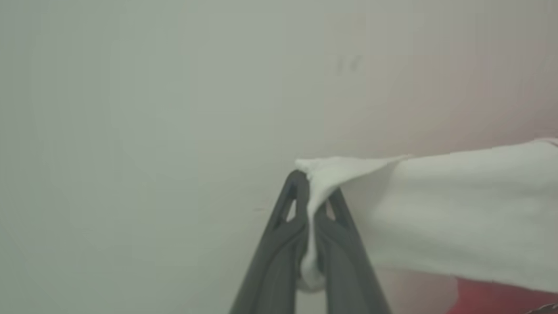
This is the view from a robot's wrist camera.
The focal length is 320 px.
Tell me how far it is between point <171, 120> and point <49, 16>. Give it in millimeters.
Around 117 millimeters
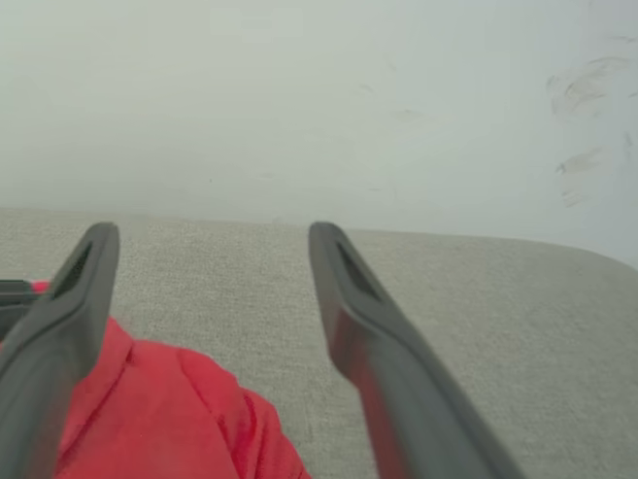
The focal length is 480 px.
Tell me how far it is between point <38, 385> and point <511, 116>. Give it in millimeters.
Around 609 millimeters
